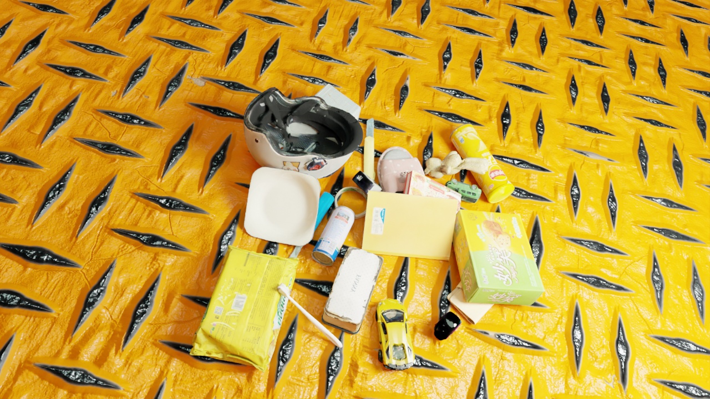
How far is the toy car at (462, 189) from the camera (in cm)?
126.2
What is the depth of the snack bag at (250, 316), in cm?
102.2
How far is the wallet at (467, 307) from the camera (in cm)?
112.4
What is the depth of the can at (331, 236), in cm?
114.1
